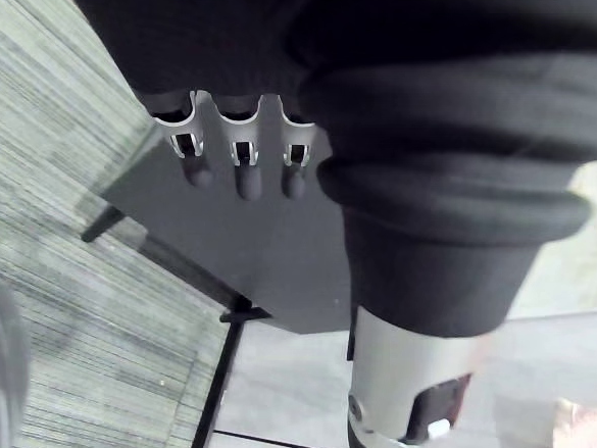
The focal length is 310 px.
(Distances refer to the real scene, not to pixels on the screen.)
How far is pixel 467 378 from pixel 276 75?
77 mm

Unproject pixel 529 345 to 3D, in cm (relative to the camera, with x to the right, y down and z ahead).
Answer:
(32.6, 17.1, 41.9)

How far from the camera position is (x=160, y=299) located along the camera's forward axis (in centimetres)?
71.8

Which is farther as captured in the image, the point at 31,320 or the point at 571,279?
the point at 31,320

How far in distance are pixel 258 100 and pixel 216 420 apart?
0.830 m

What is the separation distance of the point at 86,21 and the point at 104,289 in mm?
585

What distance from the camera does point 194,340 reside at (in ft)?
2.481

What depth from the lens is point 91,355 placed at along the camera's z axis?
1.945 ft

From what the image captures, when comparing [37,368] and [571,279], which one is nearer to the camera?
[571,279]

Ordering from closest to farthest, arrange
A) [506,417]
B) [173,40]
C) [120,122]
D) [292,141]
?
[173,40], [292,141], [506,417], [120,122]

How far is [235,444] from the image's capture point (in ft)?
2.226

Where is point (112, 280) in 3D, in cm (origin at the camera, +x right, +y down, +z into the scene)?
(-38.5, 11.7, 64.9)

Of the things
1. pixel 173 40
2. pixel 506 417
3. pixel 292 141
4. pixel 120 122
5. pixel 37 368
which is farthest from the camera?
pixel 120 122

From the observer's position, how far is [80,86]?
669 mm

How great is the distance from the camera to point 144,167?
40.3 centimetres

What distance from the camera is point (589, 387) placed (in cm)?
35.6

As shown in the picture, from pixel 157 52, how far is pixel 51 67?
775mm

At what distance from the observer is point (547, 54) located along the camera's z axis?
0.134 feet

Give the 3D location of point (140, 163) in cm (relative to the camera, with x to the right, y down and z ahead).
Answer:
(-20.0, -7.6, 39.9)

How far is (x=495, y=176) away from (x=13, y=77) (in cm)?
81.4

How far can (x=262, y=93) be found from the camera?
0.080m

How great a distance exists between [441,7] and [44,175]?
74.4cm
